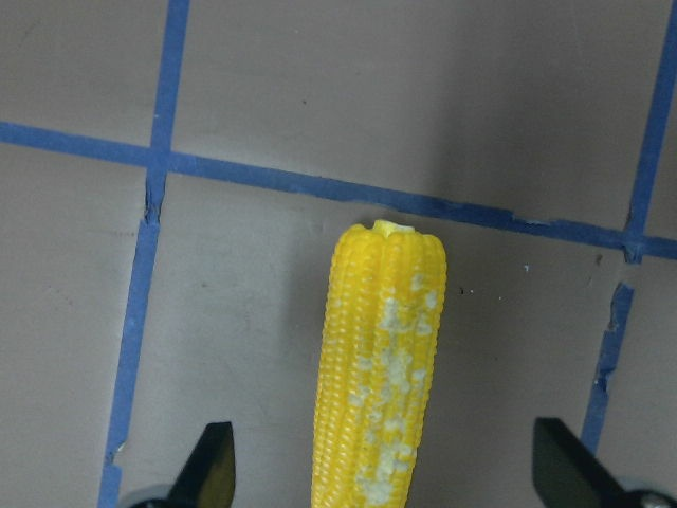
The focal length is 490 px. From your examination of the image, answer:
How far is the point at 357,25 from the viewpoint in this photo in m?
0.234

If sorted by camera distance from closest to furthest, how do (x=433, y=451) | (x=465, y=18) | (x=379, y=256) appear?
1. (x=379, y=256)
2. (x=465, y=18)
3. (x=433, y=451)

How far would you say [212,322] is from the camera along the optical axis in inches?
9.70

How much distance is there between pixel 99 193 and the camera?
239mm

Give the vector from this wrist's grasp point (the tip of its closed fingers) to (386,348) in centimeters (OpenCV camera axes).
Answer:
(0.6, -2.0, 3.9)

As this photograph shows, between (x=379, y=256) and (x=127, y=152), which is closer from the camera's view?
(x=379, y=256)

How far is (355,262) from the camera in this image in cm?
20.3

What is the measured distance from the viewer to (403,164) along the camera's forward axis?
0.788ft

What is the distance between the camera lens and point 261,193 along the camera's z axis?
240mm

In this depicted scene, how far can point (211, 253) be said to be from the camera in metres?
0.243

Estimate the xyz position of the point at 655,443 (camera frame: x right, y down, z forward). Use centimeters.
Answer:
(16.4, 9.8, 25.6)

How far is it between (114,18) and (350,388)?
0.203 meters

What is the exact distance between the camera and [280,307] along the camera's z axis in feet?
0.808

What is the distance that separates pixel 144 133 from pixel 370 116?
11.0 centimetres

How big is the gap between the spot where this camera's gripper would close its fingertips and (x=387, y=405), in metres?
0.042

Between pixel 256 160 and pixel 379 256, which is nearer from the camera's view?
pixel 379 256

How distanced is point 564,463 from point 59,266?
0.234 m

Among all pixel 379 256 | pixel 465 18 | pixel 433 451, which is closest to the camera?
pixel 379 256

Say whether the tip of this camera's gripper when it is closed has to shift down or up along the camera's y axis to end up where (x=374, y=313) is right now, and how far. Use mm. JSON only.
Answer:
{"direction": "up", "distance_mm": 34}

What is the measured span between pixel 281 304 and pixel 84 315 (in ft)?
0.325

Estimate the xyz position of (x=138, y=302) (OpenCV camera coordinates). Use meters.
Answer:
(-0.101, 0.023, 0.245)

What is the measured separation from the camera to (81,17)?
232 mm

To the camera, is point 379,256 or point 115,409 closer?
point 379,256

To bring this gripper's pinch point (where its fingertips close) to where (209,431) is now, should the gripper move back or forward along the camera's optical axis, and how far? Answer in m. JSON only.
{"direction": "back", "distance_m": 0.021}

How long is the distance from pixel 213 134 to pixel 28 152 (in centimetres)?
9.0

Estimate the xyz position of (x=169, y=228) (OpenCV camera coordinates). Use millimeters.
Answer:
(-84, -14, 241)

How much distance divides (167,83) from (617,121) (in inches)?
8.61
